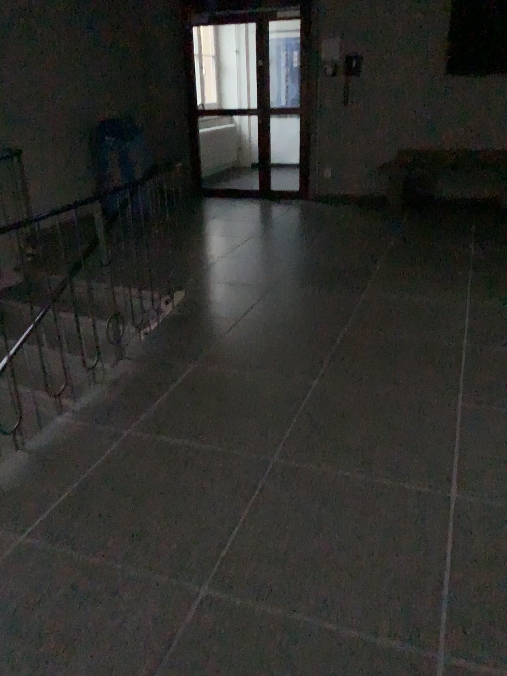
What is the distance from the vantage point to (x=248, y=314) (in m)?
3.71

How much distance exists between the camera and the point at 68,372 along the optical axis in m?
3.63

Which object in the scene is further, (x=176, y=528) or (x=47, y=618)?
(x=176, y=528)

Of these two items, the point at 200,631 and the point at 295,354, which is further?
the point at 295,354

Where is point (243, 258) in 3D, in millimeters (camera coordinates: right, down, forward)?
(-82, -623, 4879)

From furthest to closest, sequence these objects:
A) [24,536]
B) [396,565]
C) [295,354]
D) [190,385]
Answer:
[295,354]
[190,385]
[24,536]
[396,565]

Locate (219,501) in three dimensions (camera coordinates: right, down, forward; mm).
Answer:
(-122, 627, 2059)

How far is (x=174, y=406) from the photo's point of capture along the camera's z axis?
8.80 ft

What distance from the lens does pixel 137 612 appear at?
163cm

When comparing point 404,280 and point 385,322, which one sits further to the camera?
point 404,280

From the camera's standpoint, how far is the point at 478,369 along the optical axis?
9.63 feet

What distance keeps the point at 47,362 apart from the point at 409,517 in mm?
2654

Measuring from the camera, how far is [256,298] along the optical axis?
3.98 metres

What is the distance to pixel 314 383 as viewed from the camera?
2854 millimetres

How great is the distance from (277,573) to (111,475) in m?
0.82

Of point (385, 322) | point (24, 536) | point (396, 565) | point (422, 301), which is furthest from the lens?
point (422, 301)

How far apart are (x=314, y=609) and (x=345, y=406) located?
3.77ft

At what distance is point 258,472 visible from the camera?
2203mm

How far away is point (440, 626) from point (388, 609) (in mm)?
144

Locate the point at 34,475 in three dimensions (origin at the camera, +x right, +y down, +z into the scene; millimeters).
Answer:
(-873, 579, 2250)

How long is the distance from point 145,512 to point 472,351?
6.66ft

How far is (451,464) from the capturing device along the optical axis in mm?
2209

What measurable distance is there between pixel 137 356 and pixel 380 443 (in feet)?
4.91
